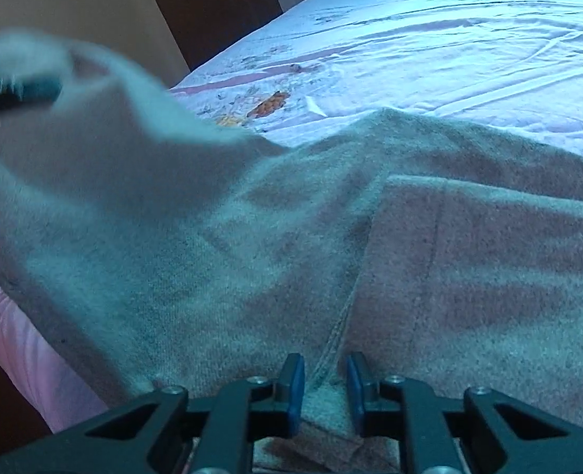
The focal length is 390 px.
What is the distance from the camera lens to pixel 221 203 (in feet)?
0.853

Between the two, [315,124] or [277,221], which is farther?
[315,124]

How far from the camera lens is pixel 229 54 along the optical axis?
0.828 meters

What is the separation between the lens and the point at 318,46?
642 millimetres

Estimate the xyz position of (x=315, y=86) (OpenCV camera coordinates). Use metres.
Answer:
(0.027, -0.190, 0.470)

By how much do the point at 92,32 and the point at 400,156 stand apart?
2322 millimetres

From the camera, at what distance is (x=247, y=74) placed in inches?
24.82

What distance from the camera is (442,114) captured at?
0.959 ft

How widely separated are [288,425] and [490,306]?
9.6cm

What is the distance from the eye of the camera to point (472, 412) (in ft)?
0.244

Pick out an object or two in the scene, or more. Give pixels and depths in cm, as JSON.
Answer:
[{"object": "bed", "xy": [496, 43], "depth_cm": 38.2}]

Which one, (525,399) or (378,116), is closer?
(525,399)

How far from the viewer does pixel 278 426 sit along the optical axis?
0.285 ft

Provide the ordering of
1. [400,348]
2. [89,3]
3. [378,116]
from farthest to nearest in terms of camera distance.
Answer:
1. [89,3]
2. [378,116]
3. [400,348]

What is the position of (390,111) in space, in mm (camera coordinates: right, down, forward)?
(70, -92, 268)

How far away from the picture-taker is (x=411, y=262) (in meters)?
0.163

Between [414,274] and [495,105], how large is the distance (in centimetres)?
20.3
